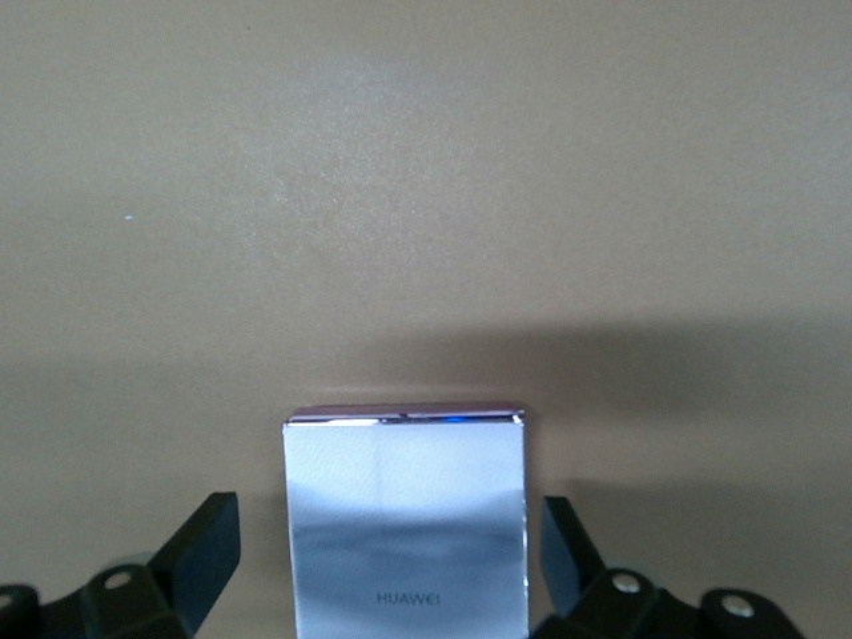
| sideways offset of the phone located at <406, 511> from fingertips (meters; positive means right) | 0.004 |
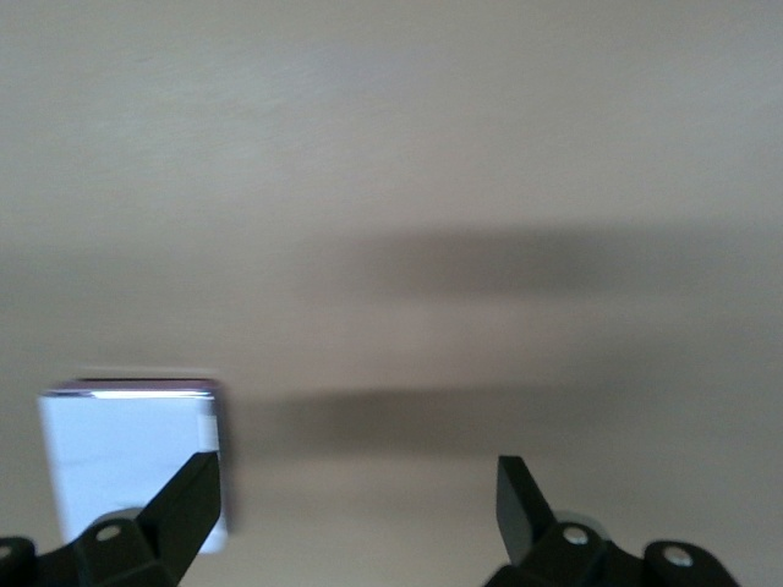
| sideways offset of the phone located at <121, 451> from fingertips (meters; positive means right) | -0.116 |
